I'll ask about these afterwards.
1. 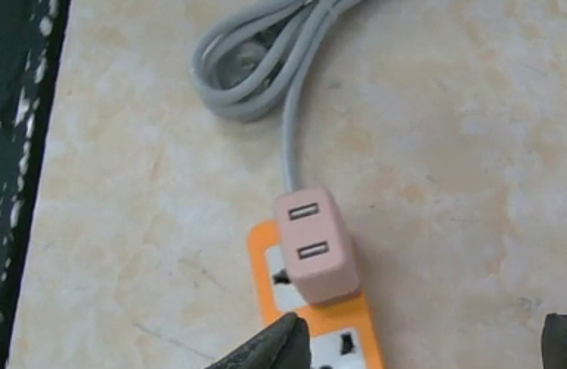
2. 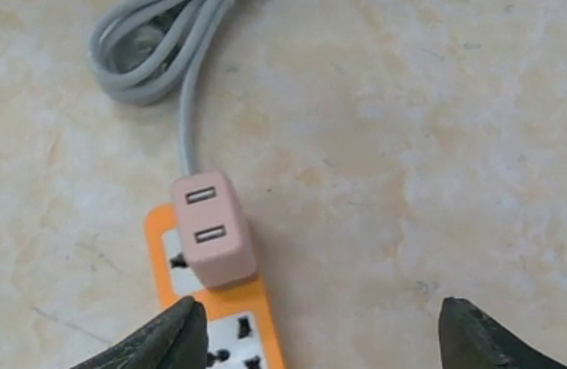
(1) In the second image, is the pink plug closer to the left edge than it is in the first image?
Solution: yes
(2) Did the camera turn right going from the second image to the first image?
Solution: no
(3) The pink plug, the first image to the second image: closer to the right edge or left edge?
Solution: left edge
